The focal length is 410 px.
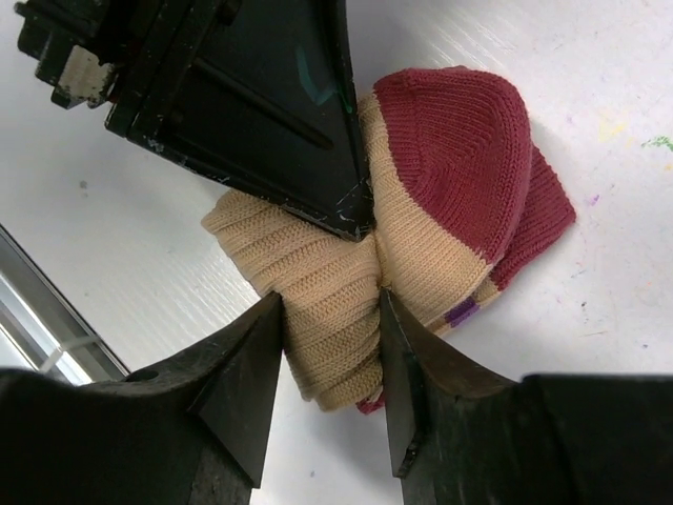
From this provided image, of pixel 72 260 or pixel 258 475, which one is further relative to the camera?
pixel 72 260

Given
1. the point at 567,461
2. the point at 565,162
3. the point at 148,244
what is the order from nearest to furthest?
1. the point at 567,461
2. the point at 565,162
3. the point at 148,244

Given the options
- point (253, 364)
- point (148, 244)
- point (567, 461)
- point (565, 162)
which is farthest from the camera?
point (148, 244)

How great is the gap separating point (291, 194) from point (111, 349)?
0.417 feet

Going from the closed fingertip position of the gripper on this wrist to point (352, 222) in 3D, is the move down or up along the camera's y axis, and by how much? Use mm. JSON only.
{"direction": "up", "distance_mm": 28}

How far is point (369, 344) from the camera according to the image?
143mm

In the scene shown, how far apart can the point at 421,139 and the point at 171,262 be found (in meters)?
0.119

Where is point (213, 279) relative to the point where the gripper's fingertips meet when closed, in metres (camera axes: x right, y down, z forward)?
(-0.051, -0.006, 0.029)

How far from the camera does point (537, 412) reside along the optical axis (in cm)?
3.3

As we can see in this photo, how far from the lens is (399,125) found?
14.0 cm

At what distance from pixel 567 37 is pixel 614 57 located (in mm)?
18

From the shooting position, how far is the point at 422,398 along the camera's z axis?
57mm

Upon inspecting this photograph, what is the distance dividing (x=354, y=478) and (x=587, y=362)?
100 mm

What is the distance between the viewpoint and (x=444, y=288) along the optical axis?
0.437ft

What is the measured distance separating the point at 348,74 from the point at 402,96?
1.11 inches

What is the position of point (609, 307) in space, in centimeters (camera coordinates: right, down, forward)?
(9.5, 2.1, 14.7)

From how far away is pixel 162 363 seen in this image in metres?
0.085

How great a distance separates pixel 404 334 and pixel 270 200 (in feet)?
0.179

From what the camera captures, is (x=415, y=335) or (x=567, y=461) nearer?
(x=567, y=461)

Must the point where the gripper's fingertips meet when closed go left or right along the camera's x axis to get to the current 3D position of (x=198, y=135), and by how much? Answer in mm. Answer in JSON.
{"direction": "left", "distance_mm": 32}

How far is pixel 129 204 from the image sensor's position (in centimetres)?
18.6

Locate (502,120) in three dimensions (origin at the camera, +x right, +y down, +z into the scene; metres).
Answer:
(0.047, -0.039, 0.124)

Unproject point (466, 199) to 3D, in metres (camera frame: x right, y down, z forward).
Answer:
(0.039, -0.017, 0.134)

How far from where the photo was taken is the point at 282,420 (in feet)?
0.563

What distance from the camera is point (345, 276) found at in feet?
0.458

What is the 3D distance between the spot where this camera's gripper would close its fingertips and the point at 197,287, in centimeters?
6.6

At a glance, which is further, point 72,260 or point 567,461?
point 72,260
